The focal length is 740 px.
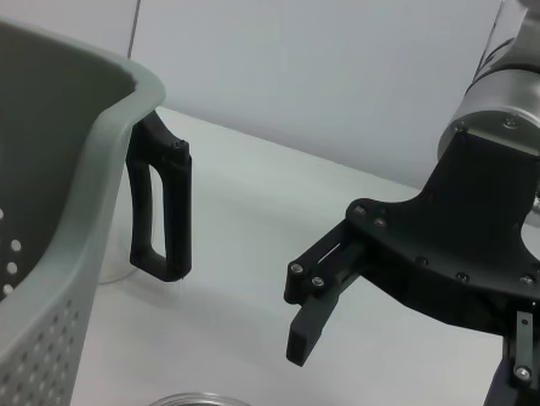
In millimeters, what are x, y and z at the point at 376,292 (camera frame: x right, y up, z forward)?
(83, -69, 577)

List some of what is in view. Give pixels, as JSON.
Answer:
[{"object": "bin wall", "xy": [3, 294]}]

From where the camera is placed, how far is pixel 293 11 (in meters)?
0.812

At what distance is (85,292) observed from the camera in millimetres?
243

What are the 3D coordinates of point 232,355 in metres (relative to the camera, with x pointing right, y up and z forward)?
(-0.023, -0.093, 0.450)

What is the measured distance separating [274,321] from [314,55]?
1.347ft

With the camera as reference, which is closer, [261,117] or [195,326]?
[195,326]

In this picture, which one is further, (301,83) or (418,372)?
(301,83)

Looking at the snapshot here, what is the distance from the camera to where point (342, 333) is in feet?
1.668

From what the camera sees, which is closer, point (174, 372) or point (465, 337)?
point (174, 372)

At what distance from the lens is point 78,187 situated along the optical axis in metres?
0.194

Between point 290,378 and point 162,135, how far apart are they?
165mm

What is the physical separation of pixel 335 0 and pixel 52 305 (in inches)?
26.73

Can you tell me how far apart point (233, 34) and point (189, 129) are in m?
0.119

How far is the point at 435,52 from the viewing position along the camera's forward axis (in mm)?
803

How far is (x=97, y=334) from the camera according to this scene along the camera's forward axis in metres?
0.434

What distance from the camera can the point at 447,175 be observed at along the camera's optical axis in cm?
33.0

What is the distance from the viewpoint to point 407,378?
478 mm
